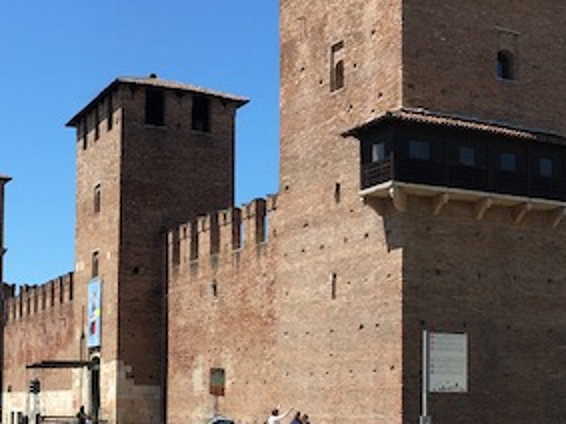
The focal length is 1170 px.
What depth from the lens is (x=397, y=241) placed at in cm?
3299

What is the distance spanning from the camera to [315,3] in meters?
39.4

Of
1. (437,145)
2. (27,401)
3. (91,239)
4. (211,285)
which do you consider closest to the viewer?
(437,145)

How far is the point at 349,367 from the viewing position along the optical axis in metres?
35.0

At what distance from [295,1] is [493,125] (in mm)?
9741

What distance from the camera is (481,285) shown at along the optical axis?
3389 centimetres

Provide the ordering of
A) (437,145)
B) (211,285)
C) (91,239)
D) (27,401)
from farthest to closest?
(27,401), (91,239), (211,285), (437,145)

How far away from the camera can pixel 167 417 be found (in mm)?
53482

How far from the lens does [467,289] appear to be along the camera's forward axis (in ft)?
110

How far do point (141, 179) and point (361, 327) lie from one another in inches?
867

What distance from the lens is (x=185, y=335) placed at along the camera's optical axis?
50.7 metres

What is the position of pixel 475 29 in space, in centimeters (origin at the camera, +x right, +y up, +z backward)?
(578, 554, -3533)

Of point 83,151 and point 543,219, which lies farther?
point 83,151

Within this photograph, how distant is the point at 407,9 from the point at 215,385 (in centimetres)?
1761

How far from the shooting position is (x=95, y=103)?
58050mm

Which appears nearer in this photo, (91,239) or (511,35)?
(511,35)

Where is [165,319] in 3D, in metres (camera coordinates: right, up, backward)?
(-5.27, -4.90, -54.68)

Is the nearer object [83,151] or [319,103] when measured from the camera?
[319,103]

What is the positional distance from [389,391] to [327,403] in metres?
3.76

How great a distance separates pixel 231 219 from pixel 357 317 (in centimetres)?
1256

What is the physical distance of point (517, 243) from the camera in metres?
34.8

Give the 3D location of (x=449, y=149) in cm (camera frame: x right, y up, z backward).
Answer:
(469, 181, -3312)

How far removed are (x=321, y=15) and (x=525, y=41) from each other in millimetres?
6853
